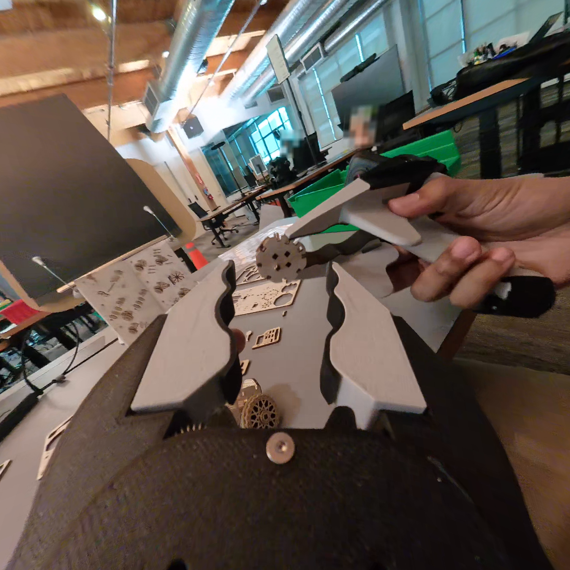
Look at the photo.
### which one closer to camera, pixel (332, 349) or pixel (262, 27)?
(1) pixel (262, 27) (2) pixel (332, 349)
(2)

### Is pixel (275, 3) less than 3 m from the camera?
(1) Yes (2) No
(2)

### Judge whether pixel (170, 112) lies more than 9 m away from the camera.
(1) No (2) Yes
(1)

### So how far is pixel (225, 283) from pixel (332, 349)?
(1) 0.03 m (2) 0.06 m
(2)

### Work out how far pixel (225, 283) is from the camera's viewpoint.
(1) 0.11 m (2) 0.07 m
(1)

